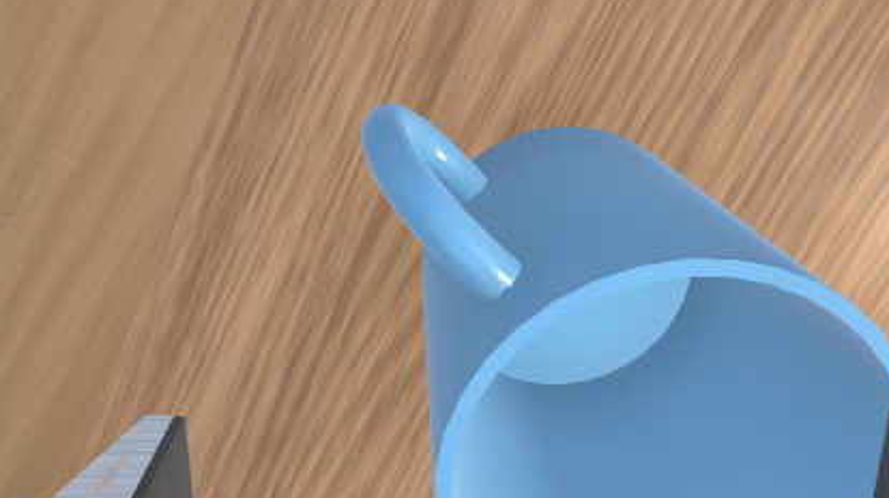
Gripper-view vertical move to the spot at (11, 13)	up
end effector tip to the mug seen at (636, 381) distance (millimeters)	155
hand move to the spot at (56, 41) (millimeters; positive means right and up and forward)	-114, +32, +142
